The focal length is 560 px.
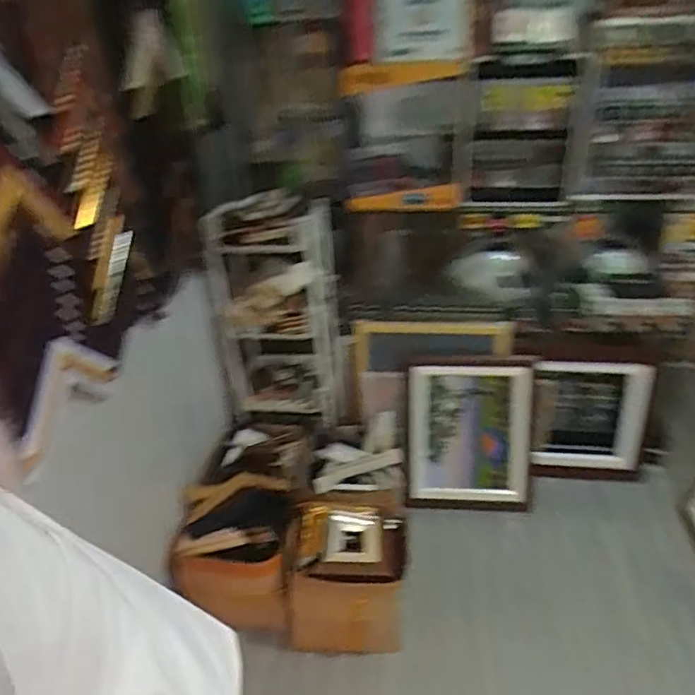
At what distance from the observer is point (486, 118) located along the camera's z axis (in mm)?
1597

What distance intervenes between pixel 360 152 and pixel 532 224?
593 millimetres

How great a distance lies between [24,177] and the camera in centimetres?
91.4

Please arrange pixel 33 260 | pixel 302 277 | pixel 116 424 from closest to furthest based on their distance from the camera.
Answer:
1. pixel 33 260
2. pixel 116 424
3. pixel 302 277

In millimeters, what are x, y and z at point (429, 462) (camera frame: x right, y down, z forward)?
(278, 388, 1897)

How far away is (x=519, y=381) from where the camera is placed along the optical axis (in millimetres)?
1852

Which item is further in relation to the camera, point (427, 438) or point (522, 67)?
point (427, 438)

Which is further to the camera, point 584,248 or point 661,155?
point 584,248

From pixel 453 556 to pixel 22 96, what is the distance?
1.62 metres

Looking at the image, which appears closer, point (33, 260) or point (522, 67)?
point (33, 260)

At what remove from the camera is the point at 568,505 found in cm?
187.0

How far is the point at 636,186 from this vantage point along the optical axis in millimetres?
1684

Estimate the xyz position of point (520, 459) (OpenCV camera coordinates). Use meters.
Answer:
(0.579, 0.376, 1.881)

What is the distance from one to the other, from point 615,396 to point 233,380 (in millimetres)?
1326

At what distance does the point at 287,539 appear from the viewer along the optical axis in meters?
1.50

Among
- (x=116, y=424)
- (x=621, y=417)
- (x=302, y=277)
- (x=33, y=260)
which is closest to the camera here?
(x=33, y=260)

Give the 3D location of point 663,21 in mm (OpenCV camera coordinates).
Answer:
(876, -904, 1555)

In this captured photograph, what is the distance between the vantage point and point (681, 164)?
5.386 feet

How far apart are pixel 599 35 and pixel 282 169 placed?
1.02 meters

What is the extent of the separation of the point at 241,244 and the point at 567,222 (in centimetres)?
103.8

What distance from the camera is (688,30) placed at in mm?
1569

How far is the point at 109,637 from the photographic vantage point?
19.0cm

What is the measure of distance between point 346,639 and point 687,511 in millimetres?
1156
